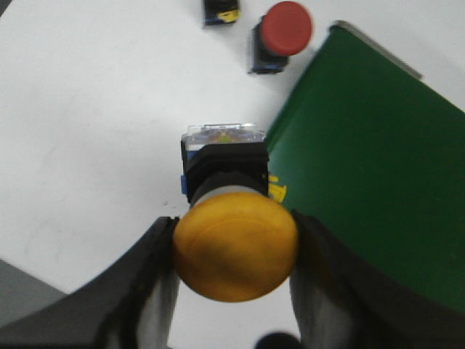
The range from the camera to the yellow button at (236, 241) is 10 centimetres.
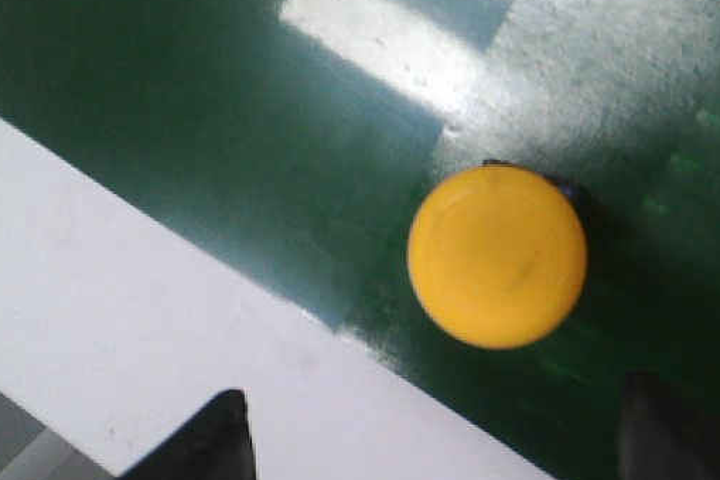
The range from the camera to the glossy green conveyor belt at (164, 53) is 24 centimetres.
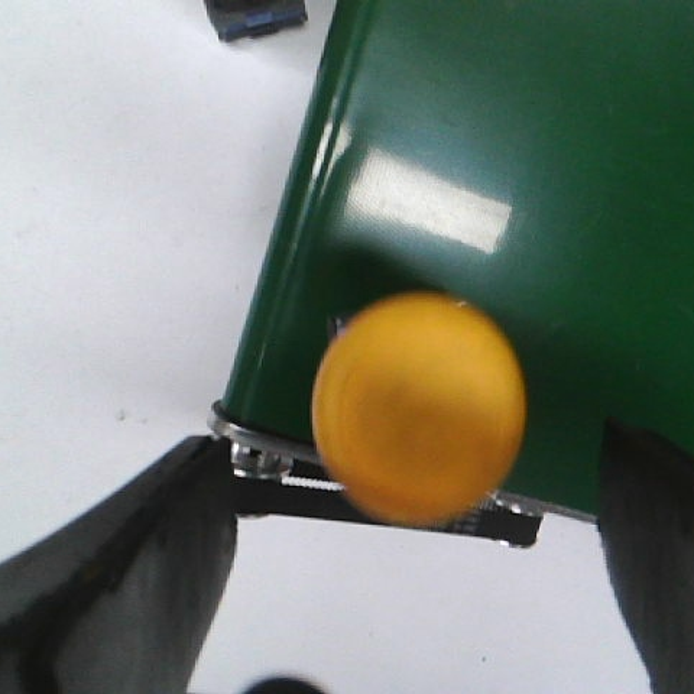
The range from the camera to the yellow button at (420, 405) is 14 centimetres.
